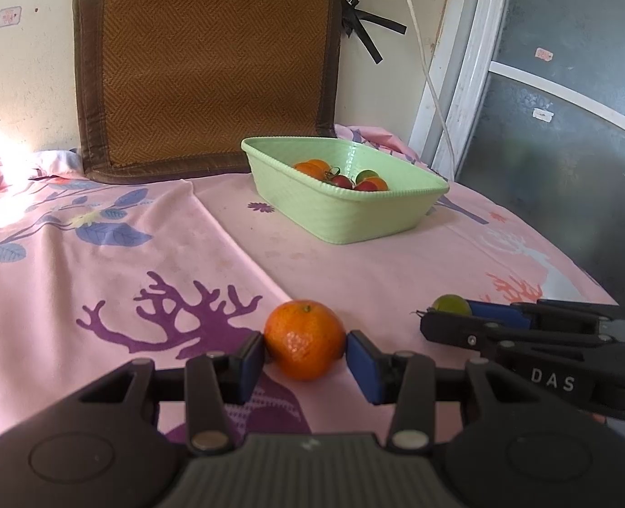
Between the brown woven mat at pixel (207, 61) and the light green basket at pixel (347, 216), what's closest to the camera?

The light green basket

Quick one: depth of the orange mandarin at pixel (304, 339)? No need to be exact.

140 mm

If I'm looking through this camera, how far away is the green tomato at pixel (452, 304)? No need to be exact.

195 mm

90 mm: is the surface at (131, 314) farther than that from the camera?

Yes

